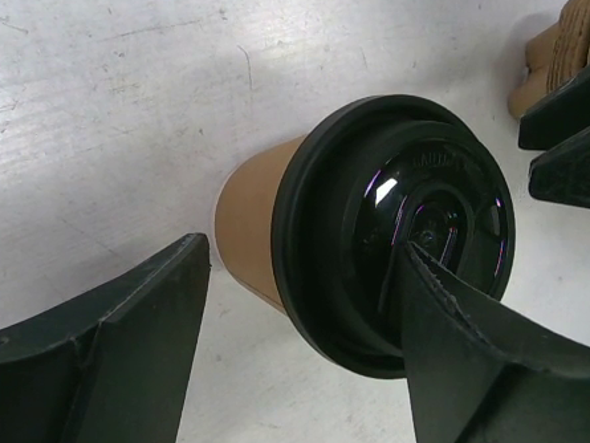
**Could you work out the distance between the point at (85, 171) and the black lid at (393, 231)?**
12.4cm

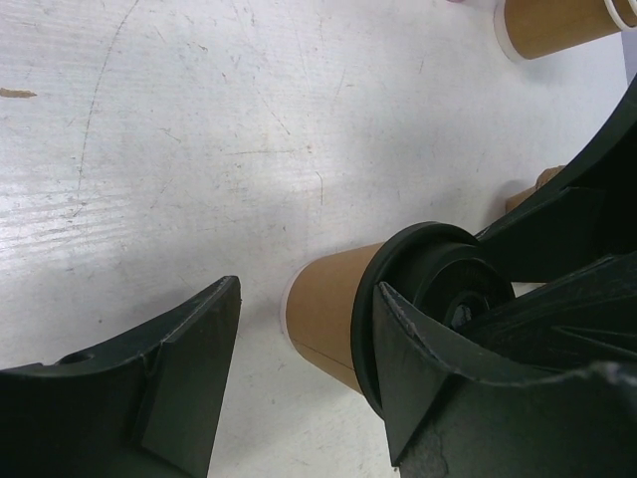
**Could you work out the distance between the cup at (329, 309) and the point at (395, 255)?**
3.8cm

